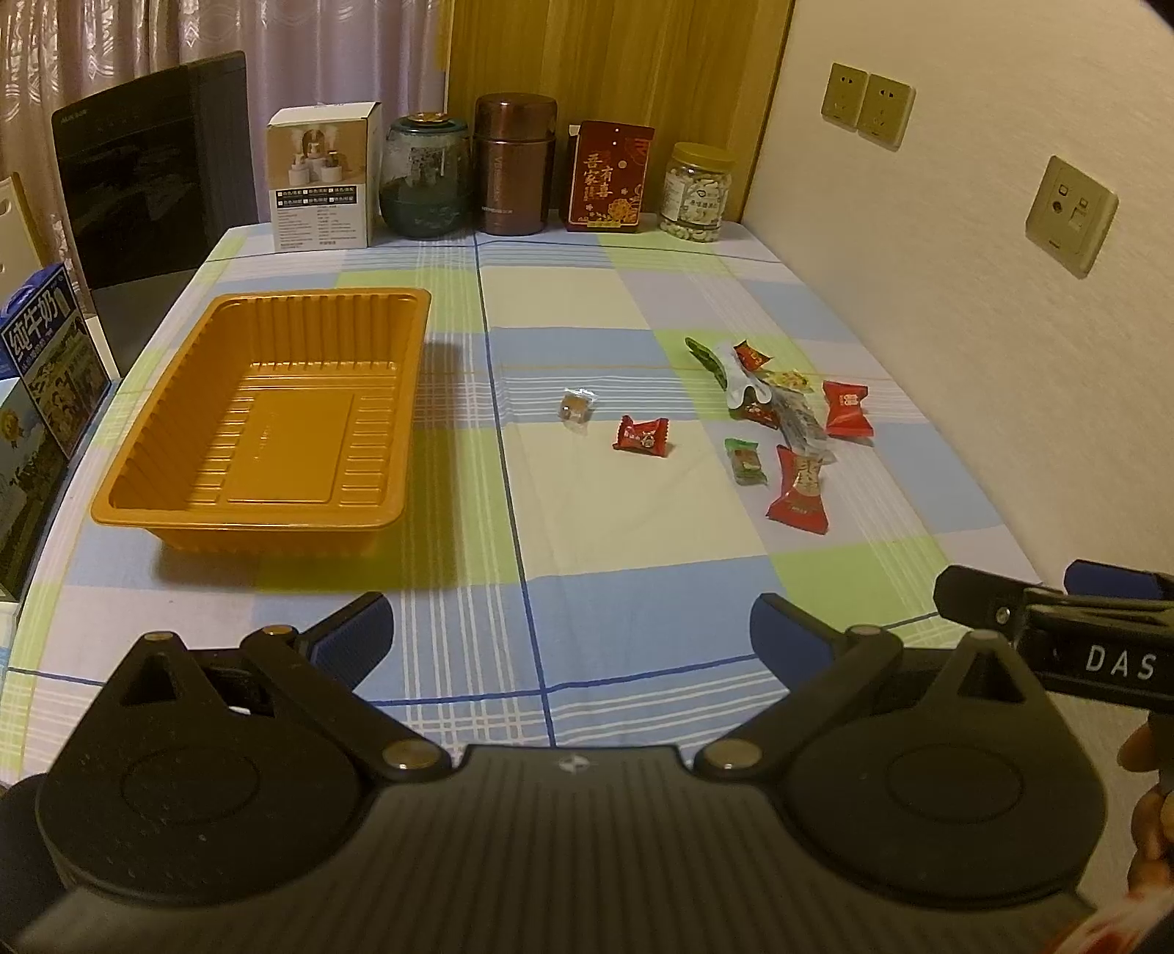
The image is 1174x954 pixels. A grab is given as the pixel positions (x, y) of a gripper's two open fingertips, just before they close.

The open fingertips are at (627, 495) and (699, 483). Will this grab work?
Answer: No

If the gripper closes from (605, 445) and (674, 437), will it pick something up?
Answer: Yes

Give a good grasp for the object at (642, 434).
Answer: [[602, 431], [679, 451]]

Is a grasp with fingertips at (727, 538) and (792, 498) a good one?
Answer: No

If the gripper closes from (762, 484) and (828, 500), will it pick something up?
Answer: Yes

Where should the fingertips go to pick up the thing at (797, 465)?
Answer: [[756, 482], [834, 504]]

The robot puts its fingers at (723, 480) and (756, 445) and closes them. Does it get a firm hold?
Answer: Yes

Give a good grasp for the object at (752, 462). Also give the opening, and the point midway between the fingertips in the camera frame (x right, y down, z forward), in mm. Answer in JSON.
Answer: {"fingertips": [[730, 432], [756, 497]], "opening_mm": 75, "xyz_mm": [141, 0, 437]}

